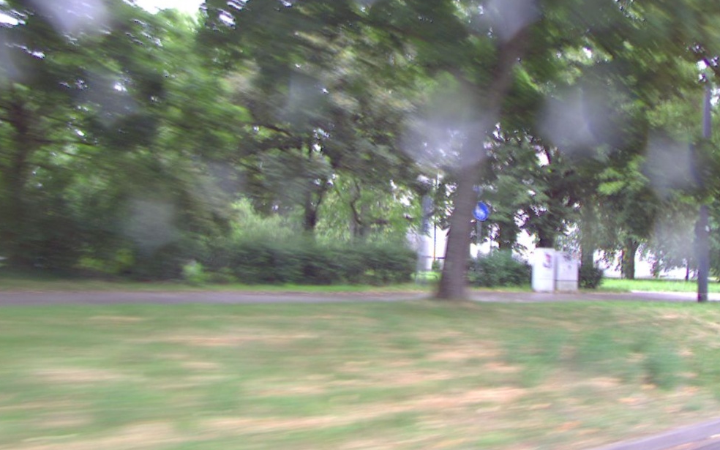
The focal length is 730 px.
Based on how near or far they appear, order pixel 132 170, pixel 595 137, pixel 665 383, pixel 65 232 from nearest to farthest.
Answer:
pixel 665 383
pixel 595 137
pixel 65 232
pixel 132 170

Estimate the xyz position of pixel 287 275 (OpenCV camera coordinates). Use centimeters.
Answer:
(-199, 132, 1973)

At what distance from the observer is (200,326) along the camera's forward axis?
8.42m

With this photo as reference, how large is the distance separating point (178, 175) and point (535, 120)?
435 inches

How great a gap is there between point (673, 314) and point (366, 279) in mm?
9547

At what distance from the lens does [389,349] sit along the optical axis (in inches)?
334

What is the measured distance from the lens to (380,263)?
2185 cm

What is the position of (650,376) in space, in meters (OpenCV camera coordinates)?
(3.56, 1.79, 8.86)

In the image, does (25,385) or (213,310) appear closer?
(25,385)

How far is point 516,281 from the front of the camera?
2574 cm

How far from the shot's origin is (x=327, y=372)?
7.23 meters

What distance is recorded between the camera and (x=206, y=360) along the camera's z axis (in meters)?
7.12

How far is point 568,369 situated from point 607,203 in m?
25.9

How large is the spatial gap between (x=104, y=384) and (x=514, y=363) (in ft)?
15.6

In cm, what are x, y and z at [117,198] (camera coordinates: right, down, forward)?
(-635, -65, 1907)

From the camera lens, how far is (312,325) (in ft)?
30.1

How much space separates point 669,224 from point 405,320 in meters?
24.7

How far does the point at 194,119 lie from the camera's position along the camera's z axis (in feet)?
58.2

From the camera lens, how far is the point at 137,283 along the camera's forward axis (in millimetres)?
16532

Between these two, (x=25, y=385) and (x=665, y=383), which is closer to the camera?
(x=25, y=385)

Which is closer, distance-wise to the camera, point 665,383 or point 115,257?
point 665,383

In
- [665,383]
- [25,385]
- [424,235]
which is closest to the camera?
[25,385]

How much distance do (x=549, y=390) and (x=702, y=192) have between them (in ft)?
26.1
